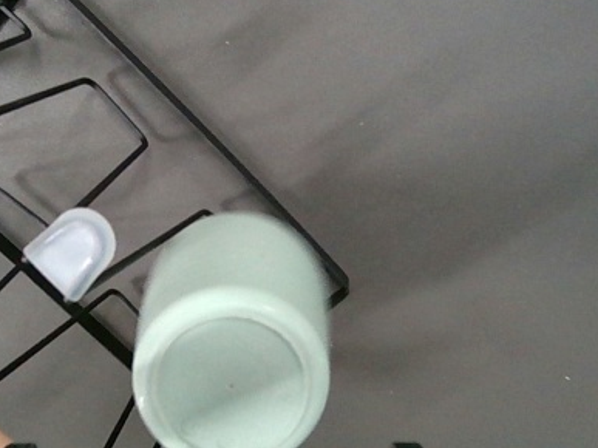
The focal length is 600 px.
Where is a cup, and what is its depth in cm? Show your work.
Position in the image: (232, 363)
Opposite edges: (136, 341), (328, 341)
Span in the image = 328 - 136 = 192 px
True span: about 5.5 cm
Distance from the camera = focal length * true span / span in the image = 600 * 5.5 / 192 = 17.2 cm
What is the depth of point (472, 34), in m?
0.274
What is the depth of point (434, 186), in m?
0.301
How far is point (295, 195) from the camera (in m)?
0.311
